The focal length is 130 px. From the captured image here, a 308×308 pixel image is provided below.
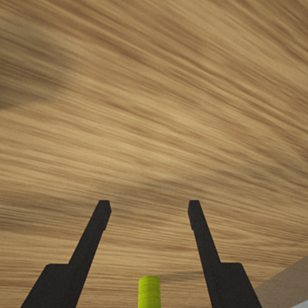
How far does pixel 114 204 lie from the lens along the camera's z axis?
14.5 centimetres

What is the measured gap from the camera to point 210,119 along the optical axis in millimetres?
104

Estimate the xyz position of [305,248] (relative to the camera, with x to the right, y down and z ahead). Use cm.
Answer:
(25.6, 15.8, 21.8)

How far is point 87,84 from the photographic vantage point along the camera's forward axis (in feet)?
0.294

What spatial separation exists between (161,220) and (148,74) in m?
0.152

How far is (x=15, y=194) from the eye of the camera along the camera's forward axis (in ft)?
0.434

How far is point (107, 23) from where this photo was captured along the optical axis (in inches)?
2.96

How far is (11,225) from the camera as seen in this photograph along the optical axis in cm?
15.3

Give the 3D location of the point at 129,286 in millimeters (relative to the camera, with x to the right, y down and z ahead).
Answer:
(-43, 235, 246)

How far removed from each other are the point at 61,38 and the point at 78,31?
11 mm

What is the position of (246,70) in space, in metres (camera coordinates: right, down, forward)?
(0.063, -0.058, 0.088)

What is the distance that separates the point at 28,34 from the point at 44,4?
1.8cm

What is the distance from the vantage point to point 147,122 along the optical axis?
0.104 meters

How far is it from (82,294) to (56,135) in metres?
0.311

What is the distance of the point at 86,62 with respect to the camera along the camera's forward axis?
84 mm

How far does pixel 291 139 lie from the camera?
0.116 m
